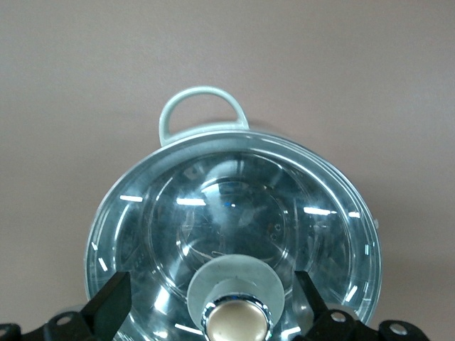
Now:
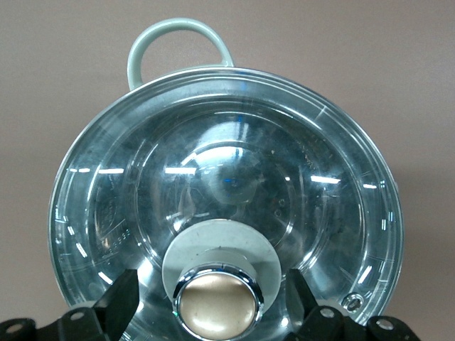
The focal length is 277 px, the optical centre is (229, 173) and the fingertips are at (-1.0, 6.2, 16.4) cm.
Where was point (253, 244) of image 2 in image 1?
[263, 275]
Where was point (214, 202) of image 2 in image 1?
[218, 228]
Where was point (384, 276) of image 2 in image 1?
[368, 295]
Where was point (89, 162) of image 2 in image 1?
[123, 201]
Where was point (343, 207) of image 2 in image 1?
[331, 235]
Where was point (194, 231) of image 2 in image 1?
[216, 263]
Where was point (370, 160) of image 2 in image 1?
[352, 198]
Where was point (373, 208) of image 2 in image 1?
[357, 237]
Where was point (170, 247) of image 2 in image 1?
[196, 276]
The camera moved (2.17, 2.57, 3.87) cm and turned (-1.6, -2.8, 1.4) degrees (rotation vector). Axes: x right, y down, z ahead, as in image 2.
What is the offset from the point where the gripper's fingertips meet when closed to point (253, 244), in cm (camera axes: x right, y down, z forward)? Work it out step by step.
Same point in image 1: (263, 275)
Lens distortion: small
Without the rotation = (263, 275) rotated by (1.6, 2.8, -1.4) degrees = (279, 266)
Disparity in x = 279 − 253 = 26 px
Pixels from centre = 279 − 229 = 50 px
Depth = (focal length × move right − pixels from centre × move ahead) / disparity = (277 × 2.17 − 50 × 3.87) / 26 = (601.09 − 193.5) / 26 = 407.59 / 26 = 15.7 cm
Right of the camera = (x − centre x) × depth / focal length = (253 − 229) × 15.7 / 277 = 1.4 cm
Down from the camera = (y − centre y) × depth / focal length = (244 − 173) × 15.7 / 277 = 4.0 cm
Offset = (right, down, depth) − fingertips = (1.4, 4.0, 15.7) − (-1.0, 6.2, 16.4) = (2.4, -2.2, -0.7) cm
Would closing now pinch that exact spot? no
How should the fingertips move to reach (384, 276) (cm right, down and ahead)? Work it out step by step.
Same point in image 1: (368, 295)
Lens distortion: small
Without the rotation = (368, 295) rotated by (1.6, 2.8, -1.4) degrees = (387, 285)
Disparity in y = 285 − 276 = 9 px, too small to triangulate
Estimated depth ≈ 18.8 cm
Right of the camera ≈ 10.7 cm
Down from the camera ≈ 7.1 cm
Offset = (right, down, depth) − fingertips = (10.7, 7.1, 18.8) − (-1.0, 6.2, 16.4) = (11.7, 0.9, 2.4) cm
Would closing now pinch that exact spot? no
